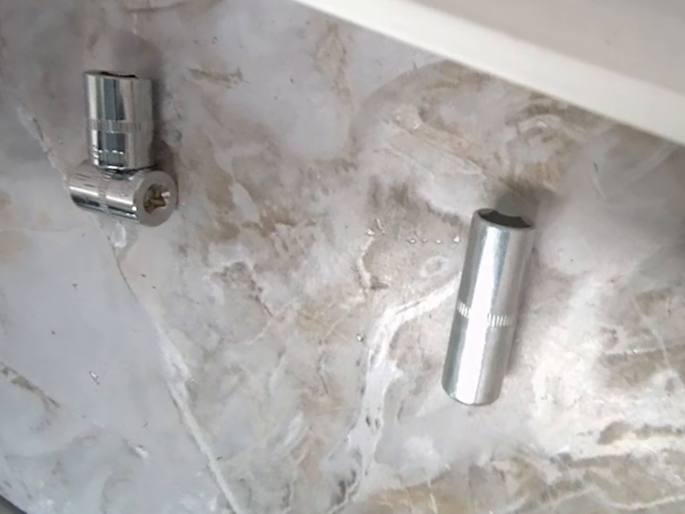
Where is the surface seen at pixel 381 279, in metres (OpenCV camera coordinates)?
(0.013, 0.006, 0.181)

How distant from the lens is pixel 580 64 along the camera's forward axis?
7.6 cm

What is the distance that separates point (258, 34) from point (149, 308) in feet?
0.327

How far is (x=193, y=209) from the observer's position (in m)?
0.210

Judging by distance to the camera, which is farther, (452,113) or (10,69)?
(10,69)

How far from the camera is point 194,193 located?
208 millimetres

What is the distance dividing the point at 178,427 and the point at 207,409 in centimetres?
1.6

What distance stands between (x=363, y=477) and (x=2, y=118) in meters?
0.172

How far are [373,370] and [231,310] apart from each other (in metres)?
0.053

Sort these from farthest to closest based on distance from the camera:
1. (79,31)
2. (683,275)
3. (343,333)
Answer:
(79,31), (343,333), (683,275)

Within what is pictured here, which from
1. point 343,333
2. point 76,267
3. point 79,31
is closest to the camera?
point 343,333

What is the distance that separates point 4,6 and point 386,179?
5.75 inches

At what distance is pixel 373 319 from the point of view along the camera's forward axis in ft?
0.608

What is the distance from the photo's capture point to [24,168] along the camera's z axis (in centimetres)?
24.4

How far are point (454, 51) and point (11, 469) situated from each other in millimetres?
279

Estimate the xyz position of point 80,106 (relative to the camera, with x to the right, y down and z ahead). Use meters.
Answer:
(-0.083, -0.047, 0.223)

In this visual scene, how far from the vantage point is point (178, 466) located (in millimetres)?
244

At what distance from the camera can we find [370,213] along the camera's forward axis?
0.177 meters

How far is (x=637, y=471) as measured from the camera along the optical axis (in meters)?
0.153

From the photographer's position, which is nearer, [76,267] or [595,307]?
[595,307]

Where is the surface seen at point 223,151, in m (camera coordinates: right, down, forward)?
(-0.034, -0.031, 0.198)

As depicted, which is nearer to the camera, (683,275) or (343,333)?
(683,275)

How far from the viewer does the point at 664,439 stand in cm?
14.7
